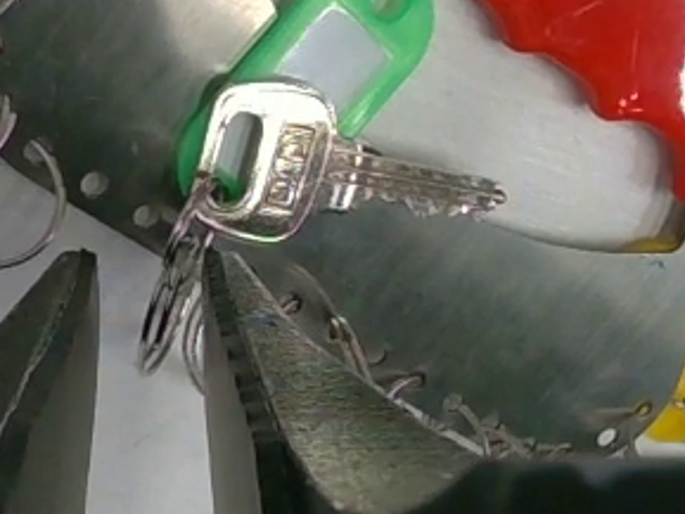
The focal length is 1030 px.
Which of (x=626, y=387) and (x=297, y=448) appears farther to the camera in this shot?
(x=626, y=387)

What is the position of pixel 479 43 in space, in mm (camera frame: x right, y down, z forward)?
(22, -35, 169)

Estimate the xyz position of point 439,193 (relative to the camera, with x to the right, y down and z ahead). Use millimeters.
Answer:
(15, -11, 176)

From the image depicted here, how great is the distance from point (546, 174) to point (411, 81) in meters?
0.033

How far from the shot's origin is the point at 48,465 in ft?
0.243

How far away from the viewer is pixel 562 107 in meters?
0.181

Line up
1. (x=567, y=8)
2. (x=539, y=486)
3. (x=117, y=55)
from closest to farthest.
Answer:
(x=539, y=486) → (x=117, y=55) → (x=567, y=8)

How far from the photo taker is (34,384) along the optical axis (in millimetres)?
92

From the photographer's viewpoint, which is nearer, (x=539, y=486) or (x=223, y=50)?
(x=539, y=486)

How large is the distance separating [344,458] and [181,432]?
10.9 cm

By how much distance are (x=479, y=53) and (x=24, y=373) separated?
0.333 ft

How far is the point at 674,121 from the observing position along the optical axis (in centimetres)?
18.5

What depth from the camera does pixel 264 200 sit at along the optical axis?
0.164m

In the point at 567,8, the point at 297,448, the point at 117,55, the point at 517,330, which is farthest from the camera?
the point at 517,330

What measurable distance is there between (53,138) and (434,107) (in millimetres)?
63

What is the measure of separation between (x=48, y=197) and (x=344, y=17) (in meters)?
0.053

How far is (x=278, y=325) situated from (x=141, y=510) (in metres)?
0.088

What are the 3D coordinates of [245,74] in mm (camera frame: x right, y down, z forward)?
(-15, -28, 154)

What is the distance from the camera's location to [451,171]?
0.178 metres

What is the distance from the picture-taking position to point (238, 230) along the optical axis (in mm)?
165

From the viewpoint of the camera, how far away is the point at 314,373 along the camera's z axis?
100mm

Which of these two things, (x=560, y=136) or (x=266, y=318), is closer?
(x=266, y=318)

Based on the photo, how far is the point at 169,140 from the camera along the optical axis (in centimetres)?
15.5
